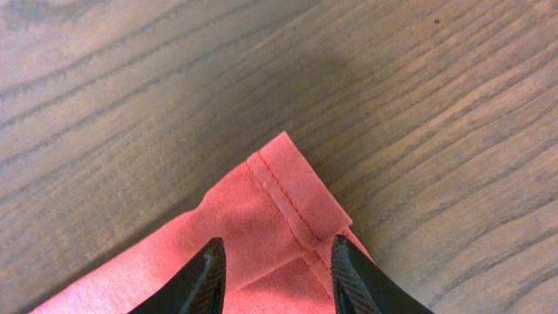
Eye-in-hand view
depth of point (369, 247):
10.7 cm
depth of point (180, 192):
12.0 cm
depth of point (290, 263):
10.6 cm
